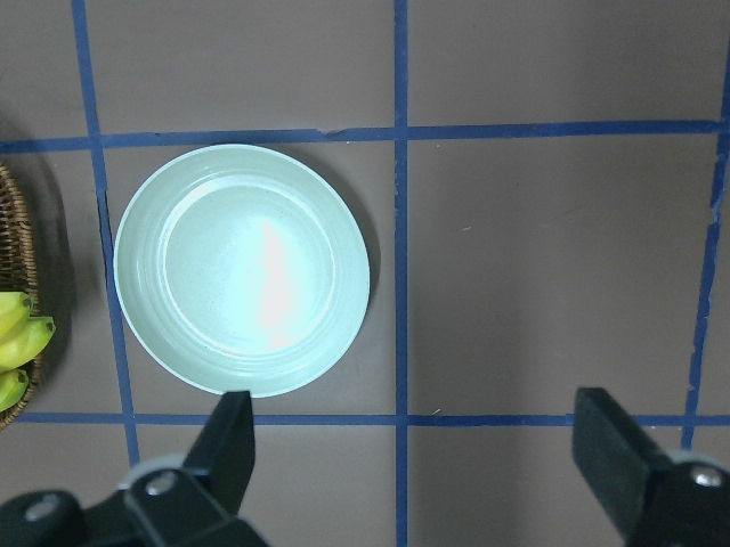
Question: Which is the more distant of the spot at pixel column 238, row 418 and the spot at pixel column 339, row 146?
Answer: The spot at pixel column 339, row 146 is the more distant one.

Question: At what distance from the camera does the spot at pixel column 404, row 250 appear?
Answer: I'd say 42.7 centimeters.

Question: In this picture, how far from the camera is the spot at pixel column 37, row 135?
Answer: The spot at pixel column 37, row 135 sits about 42.1 centimeters away.

